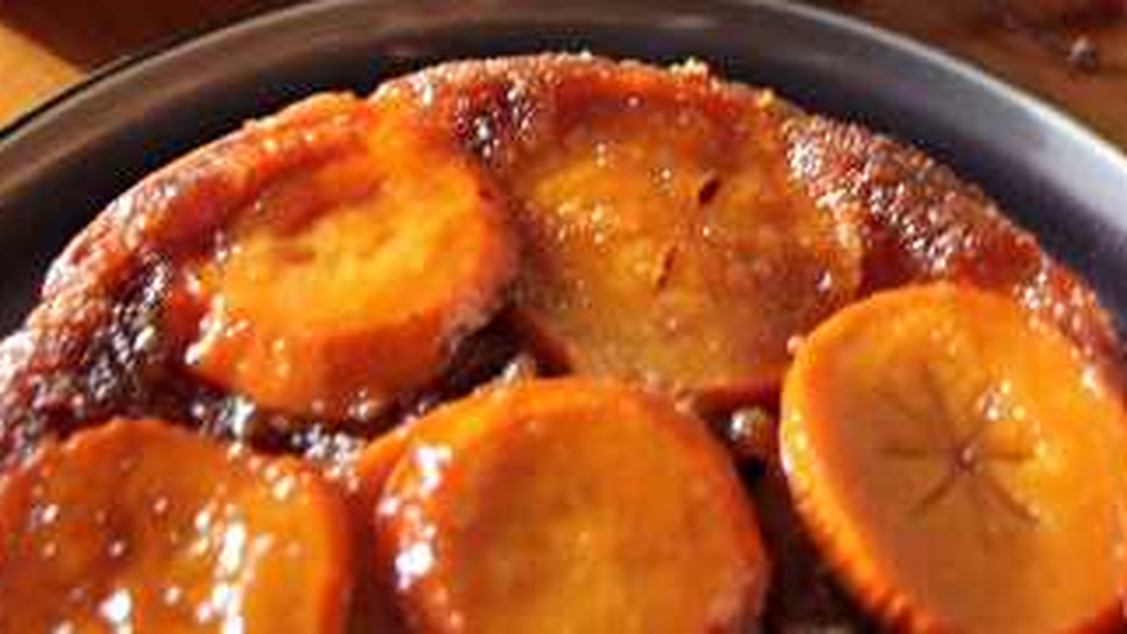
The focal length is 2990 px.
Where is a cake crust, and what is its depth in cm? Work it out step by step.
Position in the image: (502, 131)
Edges: (8, 341), (1090, 299)
Size in pixels = √((1090 - 8)² + (341 - 299)²) = 1083 px
Physical size ≈ 17.5 cm
Distance = focal length · physical size / size in pixels = 2990 · 17.5 / 1083 = 48.3 cm
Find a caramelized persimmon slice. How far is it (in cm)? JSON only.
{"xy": [162, 541], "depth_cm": 44.2}
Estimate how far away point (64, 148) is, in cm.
53.5
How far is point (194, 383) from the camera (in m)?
0.468
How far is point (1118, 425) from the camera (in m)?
0.461
